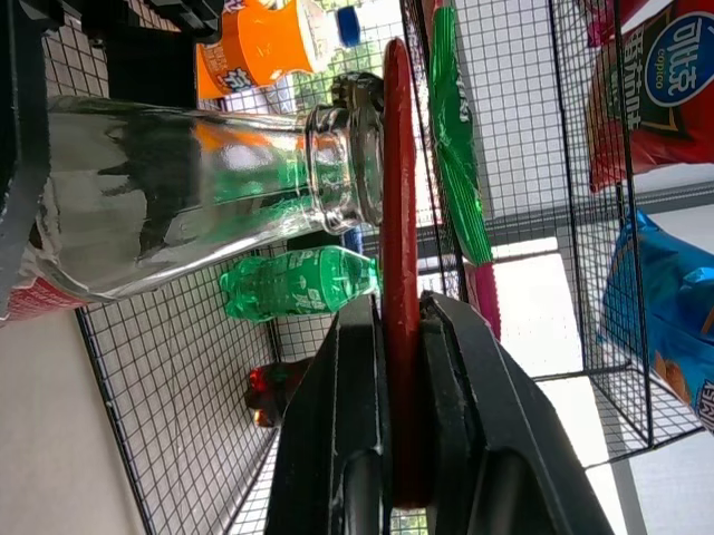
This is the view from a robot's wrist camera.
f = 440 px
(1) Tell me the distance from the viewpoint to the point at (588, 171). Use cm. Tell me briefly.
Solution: 47.5 cm or so.
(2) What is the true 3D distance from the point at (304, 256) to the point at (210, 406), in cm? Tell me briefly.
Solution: approx 14.3 cm
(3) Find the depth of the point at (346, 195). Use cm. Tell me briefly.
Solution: Depth: 12.0 cm.
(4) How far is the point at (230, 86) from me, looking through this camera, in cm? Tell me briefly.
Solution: It's 35.7 cm away.
